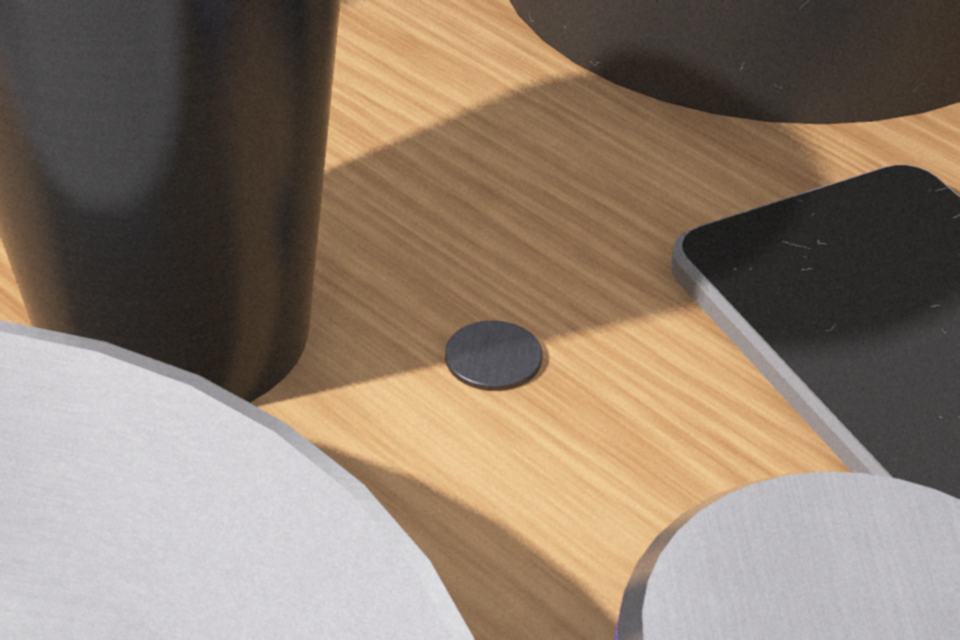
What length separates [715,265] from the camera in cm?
42.5

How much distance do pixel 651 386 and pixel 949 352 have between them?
6.6 centimetres

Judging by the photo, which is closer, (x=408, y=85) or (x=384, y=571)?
(x=384, y=571)

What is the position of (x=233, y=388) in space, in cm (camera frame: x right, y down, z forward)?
(-5.3, 1.5, 39.2)

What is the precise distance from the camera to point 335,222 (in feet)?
1.468

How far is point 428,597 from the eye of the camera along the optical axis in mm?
301

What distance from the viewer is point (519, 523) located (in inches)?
14.72

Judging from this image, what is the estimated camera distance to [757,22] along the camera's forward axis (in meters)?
0.464

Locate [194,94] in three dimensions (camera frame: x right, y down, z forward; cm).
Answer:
(-5.1, -4.1, 33.0)

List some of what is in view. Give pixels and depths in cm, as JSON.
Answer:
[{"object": "coin", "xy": [493, 355], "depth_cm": 40.9}]

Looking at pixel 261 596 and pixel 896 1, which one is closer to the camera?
pixel 261 596

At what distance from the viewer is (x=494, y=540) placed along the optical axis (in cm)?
37.0

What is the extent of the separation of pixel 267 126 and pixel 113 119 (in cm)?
3.1

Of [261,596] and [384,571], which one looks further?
[261,596]

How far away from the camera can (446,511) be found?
0.376 meters

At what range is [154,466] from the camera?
34.2 cm

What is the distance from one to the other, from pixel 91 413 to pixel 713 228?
0.531 ft

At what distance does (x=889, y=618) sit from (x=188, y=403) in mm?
131
